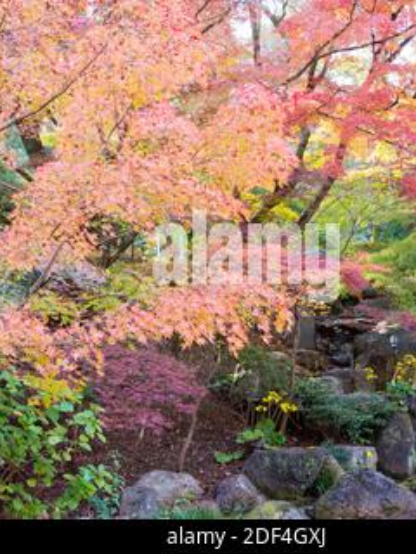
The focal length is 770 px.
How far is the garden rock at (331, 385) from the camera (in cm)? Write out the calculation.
Edges: (325, 375), (342, 394)
Actual size ~ 27.9 cm
Size in pixels = sqrt((342 - 325)**2 + (394 - 375)**2) = 25 px
Depth = focal length * actual size / size in pixels = 770 * 27.9 / 25 = 859.3 cm
